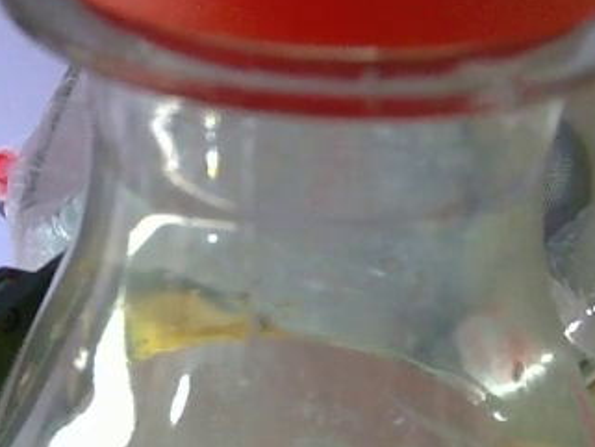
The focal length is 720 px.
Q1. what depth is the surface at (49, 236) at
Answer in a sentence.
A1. The range from the camera to the surface at (49, 236) is 13.9 inches.

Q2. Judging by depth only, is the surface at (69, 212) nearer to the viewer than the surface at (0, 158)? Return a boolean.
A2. True

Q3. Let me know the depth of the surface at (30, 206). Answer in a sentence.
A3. Measured from the camera, the surface at (30, 206) is 16.4 inches away.

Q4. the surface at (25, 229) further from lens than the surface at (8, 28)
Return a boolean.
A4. False

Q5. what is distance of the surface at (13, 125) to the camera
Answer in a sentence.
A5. The camera depth at the surface at (13, 125) is 31.2 inches.

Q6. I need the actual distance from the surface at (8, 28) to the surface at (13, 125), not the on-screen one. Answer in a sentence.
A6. The estimated distance from the surface at (13, 125) to the surface at (8, 28) is 4.2 inches.

